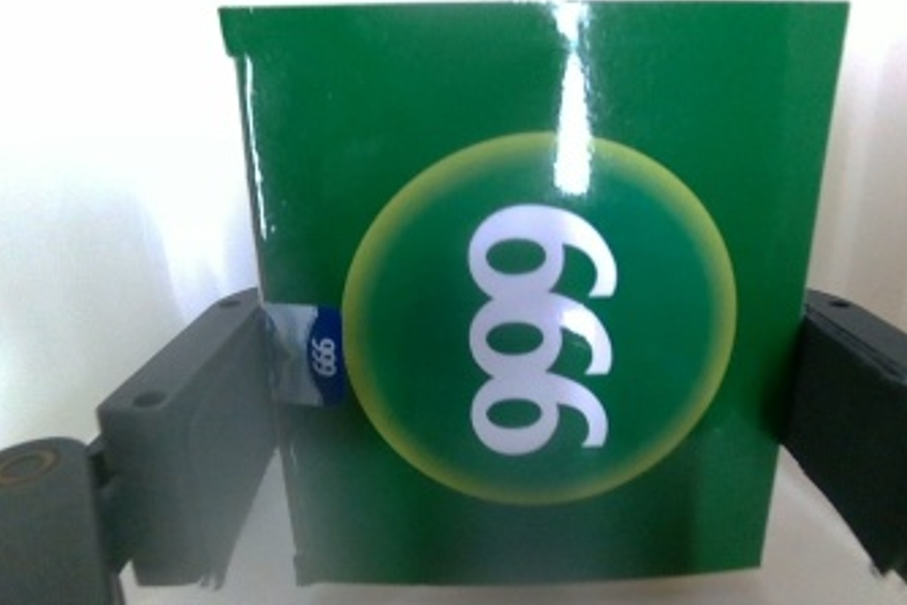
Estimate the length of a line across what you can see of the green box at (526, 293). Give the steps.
Real size: about 7.4 cm
Edges: (264, 293), (802, 293)
Apparent size = 802 - 264 = 538 px
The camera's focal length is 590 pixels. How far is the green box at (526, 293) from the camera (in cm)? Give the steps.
Depth = focal length * real size / apparent size = 590 * 7.4 / 538 = 8.1 cm
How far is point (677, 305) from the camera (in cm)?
8.1
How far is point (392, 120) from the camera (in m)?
0.07
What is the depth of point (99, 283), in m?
0.17
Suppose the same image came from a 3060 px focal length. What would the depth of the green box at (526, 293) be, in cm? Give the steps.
Depth = focal length * real size / apparent size = 3060 * 7.4 / 538 = 42.1 cm
